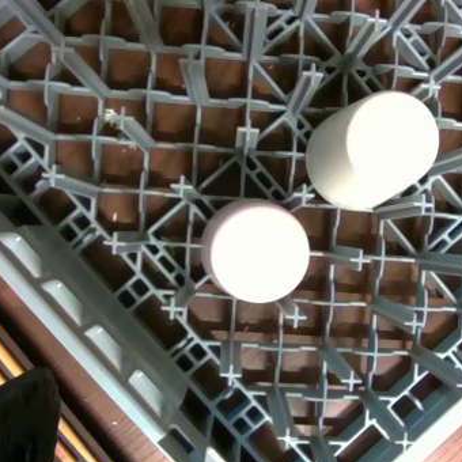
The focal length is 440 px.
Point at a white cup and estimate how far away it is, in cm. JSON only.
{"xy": [372, 144], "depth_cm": 25.8}
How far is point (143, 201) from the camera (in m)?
0.336
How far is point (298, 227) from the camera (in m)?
0.250
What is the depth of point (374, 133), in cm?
25.7
